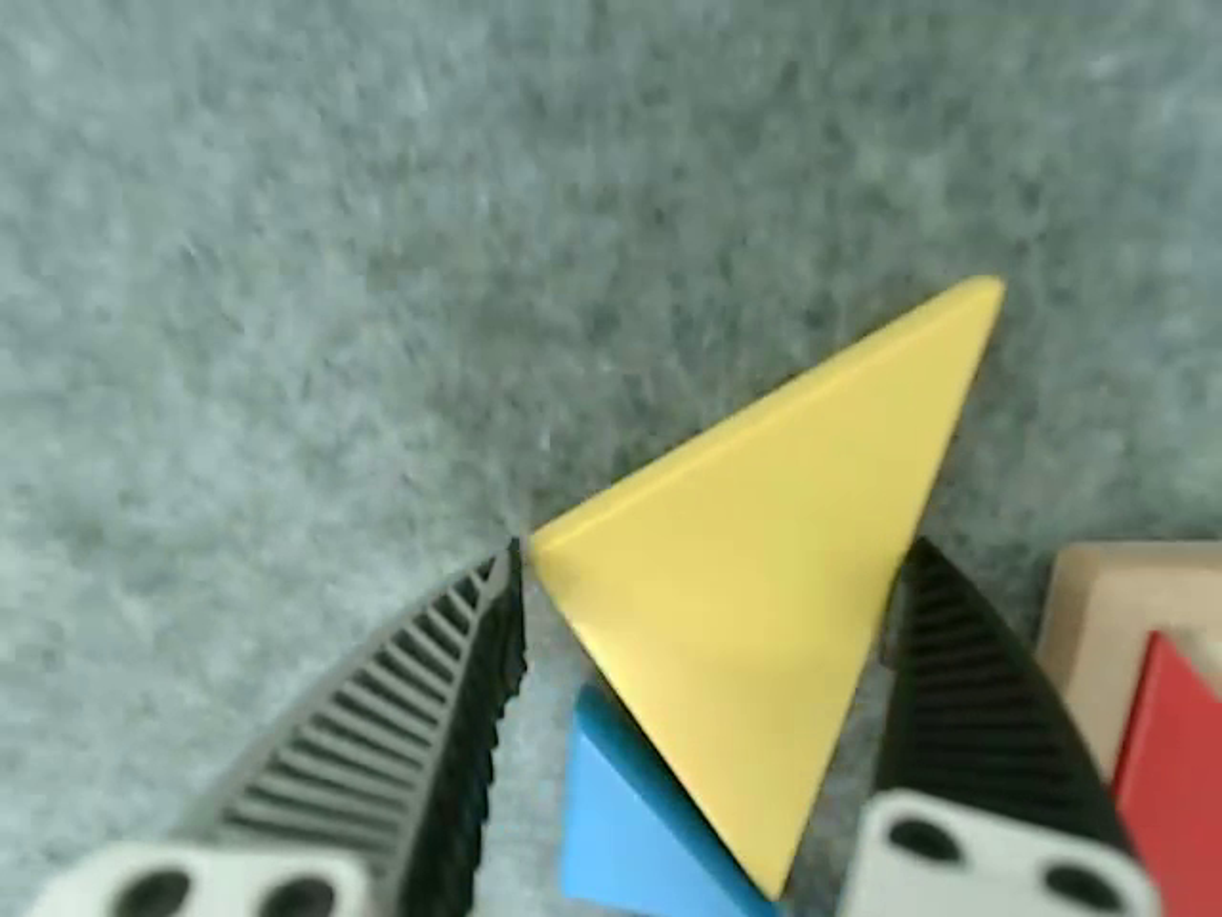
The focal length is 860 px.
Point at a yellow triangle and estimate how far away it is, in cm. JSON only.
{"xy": [718, 581], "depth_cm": 11.9}
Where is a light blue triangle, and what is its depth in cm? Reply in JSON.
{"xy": [642, 851], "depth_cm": 13.1}
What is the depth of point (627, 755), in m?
0.13
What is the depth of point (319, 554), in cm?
13.1
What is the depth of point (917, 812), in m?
0.08
